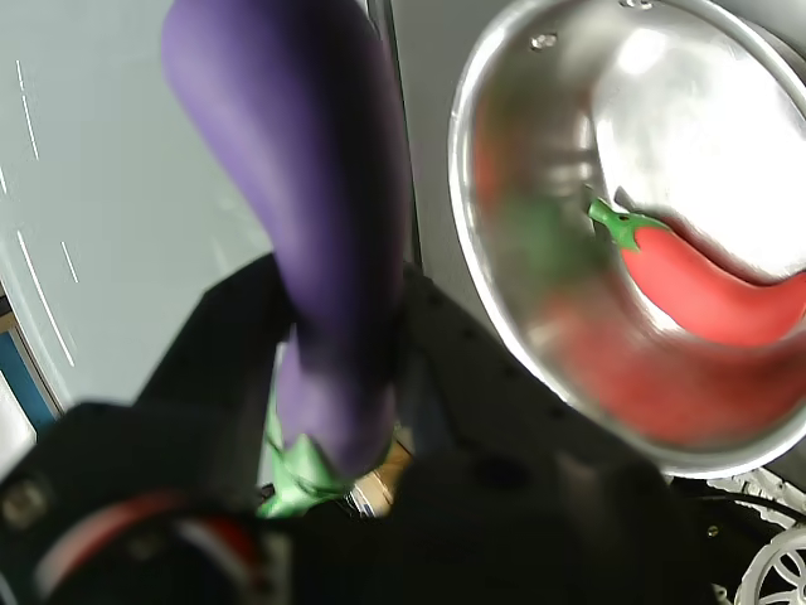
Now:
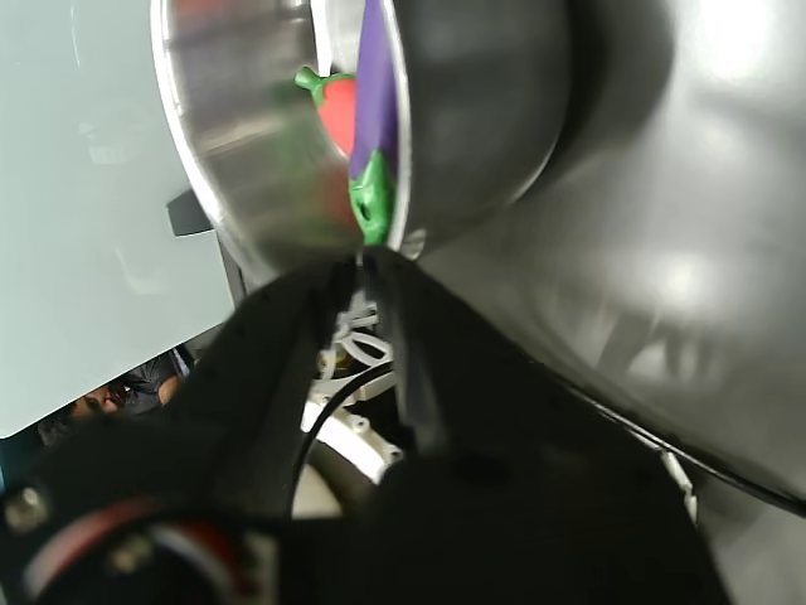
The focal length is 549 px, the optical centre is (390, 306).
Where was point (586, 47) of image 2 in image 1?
out of view
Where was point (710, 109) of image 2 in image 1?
out of view
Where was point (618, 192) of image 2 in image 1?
out of view
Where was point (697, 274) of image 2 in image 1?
out of view
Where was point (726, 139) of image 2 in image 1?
out of view
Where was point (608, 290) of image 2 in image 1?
out of view
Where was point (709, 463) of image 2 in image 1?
out of view
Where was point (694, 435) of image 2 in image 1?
out of view
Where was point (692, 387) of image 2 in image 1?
out of view
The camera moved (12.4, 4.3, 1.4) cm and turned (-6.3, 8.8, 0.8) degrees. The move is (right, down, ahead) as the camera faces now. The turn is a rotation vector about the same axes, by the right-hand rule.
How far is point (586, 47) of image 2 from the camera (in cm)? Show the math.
Same point in image 1: out of view, so can't triangulate
Depth ≈ 17.5 cm
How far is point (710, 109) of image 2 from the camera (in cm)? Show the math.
Same point in image 1: out of view, so can't triangulate
Depth ≈ 14.7 cm
